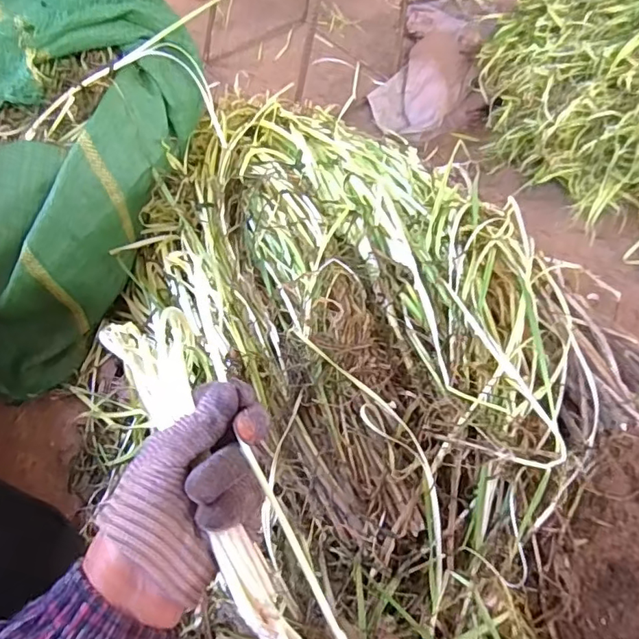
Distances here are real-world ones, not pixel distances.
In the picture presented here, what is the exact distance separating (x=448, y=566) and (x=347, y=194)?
419mm

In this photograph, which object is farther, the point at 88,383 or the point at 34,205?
the point at 88,383

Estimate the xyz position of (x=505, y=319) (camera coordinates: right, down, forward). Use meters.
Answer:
(0.191, 0.000, 0.601)

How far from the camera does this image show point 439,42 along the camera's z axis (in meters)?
1.211

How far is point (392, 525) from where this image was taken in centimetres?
51.6

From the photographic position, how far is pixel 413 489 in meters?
0.519

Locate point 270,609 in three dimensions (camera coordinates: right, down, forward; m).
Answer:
(-0.027, 0.148, 0.268)

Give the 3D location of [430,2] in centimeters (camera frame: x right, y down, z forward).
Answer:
(27.5, -82.8, 143.7)

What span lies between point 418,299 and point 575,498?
1.349 ft

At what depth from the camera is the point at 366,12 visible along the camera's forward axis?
1.391m

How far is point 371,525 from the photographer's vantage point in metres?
0.514

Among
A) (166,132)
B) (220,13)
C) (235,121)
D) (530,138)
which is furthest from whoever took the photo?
(220,13)

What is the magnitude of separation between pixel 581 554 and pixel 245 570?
2.060ft

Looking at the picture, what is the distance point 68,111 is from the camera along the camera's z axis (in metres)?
0.594

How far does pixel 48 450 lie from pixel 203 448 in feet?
1.586

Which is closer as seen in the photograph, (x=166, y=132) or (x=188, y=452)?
(x=188, y=452)

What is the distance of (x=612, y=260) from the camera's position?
102.6 cm

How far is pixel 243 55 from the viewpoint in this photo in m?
1.183

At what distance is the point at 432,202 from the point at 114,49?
1.456 ft

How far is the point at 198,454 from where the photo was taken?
0.929 ft

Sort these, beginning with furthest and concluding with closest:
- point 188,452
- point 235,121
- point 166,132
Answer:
1. point 235,121
2. point 166,132
3. point 188,452

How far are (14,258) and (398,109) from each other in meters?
0.844
